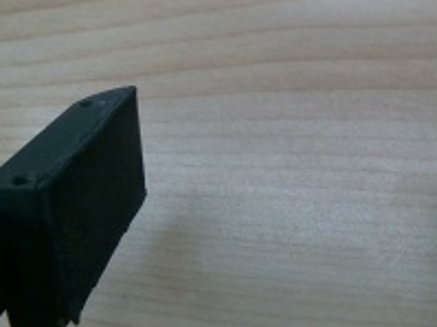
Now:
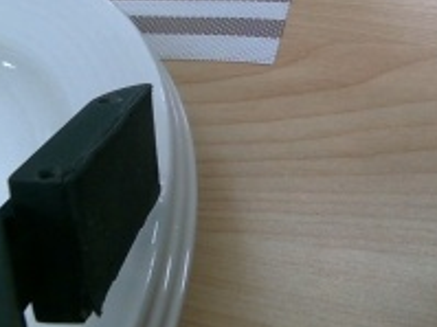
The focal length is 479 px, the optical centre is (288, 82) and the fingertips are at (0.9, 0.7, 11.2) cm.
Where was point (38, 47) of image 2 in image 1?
out of view
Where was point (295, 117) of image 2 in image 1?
[50, 33]
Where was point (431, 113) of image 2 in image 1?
[216, 24]
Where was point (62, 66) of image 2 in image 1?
out of view
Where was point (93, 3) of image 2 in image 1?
out of view
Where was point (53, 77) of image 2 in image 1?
out of view
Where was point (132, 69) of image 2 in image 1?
out of view
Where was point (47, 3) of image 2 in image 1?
out of view
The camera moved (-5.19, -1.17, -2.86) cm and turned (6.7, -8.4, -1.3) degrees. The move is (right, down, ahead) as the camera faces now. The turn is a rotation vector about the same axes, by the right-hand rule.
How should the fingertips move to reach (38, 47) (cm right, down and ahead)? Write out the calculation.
In image 1: out of view, so can't triangulate
Depth: about 15.0 cm
Right of the camera = (x - centre x) * depth / focal length = (38 - 288) * 15.0 / 479 = -7.8 cm
Down from the camera = (y - centre y) * depth / focal length = (47 - 82) * 15.0 / 479 = -1.1 cm
Offset = (right, down, depth) - fingertips = (-7.8, -1.1, 15.0) - (0.9, 0.7, 11.2) = (-8.7, -1.8, 3.8) cm
Would closing now pinch that exact spot? no
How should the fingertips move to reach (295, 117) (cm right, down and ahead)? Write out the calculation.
In image 1: (50, 33)
Lens distortion: small
Without the rotation = (50, 33) rotated by (-6.7, 8.4, 1.3) degrees = (134, 86)
Disparity in x = 134 - 295 = -161 px
Pixels from centre = 134 - 288 = -154 px
Depth = (focal length * move right - pixels from centre * move ahead) / disparity = (479 * (-5.19) - (-154) * (-2.86)) / (-161) = (-2486.01 - 440.44) / (-161) = -2926.45 / (-161) = 18.2 cm
Right of the camera = (x - centre x) * depth / focal length = (295 - 288) * 18.2 / 479 = 0.3 cm
Down from the camera = (y - centre y) * depth / focal length = (117 - 82) * 18.2 / 479 = 1.3 cm
Offset = (right, down, depth) - fingertips = (0.3, 1.3, 18.2) - (0.9, 0.7, 11.2) = (-0.6, 0.6, 7.0) cm
Would closing now pinch that exact spot? no
